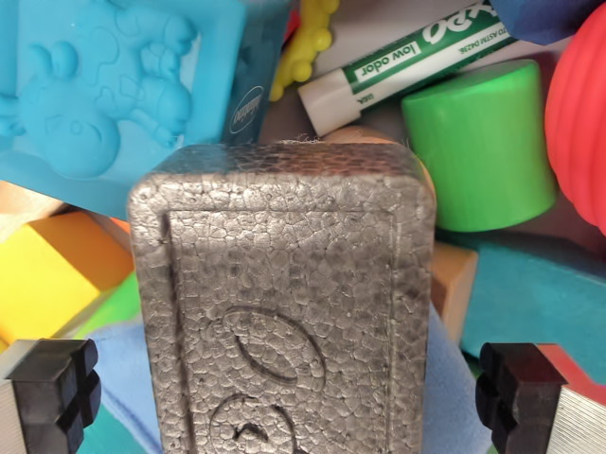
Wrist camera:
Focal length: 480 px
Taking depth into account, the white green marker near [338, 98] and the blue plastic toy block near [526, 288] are 9.2 centimeters apart.
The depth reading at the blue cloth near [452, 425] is 12.3 centimeters.
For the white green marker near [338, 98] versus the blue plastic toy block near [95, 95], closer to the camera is the blue plastic toy block.
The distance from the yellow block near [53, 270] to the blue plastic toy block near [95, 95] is 8.3 centimeters.
